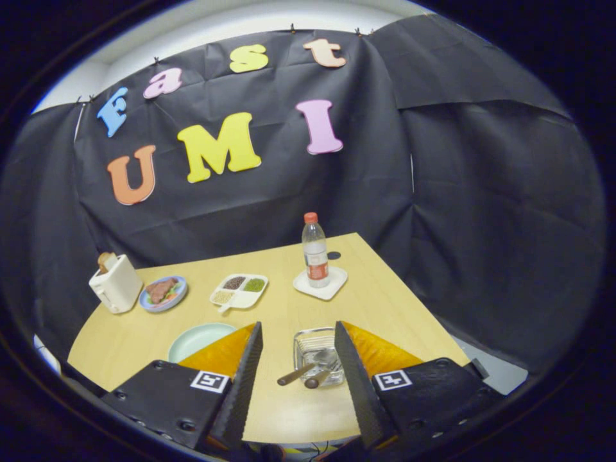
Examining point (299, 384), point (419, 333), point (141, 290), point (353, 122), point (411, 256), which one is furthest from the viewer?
point (411, 256)

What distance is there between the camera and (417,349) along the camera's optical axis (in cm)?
29.7

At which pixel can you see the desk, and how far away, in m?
(279, 311), 0.482 m

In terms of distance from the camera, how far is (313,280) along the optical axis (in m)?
0.54

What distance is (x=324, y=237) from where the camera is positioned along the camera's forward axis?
0.50 meters

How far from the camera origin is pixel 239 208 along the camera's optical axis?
2.847 feet

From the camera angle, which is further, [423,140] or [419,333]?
[423,140]

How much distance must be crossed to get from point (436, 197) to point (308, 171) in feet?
1.92

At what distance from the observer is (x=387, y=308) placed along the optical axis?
431mm

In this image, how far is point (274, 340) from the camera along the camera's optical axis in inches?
15.30

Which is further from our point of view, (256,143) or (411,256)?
(411,256)

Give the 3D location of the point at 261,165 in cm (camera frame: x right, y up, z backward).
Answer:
(-19.6, 32.3, -82.6)

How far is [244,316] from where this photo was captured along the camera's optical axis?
473 mm

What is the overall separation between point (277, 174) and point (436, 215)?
0.74m

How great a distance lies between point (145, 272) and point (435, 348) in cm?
108.5

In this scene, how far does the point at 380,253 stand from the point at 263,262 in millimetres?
633

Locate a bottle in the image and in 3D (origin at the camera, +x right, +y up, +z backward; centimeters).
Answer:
(316,252), at (1.9, -5.9, -49.6)

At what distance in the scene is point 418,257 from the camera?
0.98 metres

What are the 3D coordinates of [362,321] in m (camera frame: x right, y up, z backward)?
(0.125, -0.231, -0.412)

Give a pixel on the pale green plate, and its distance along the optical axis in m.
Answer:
[197,338], 0.376 m

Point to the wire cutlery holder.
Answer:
[316,355]
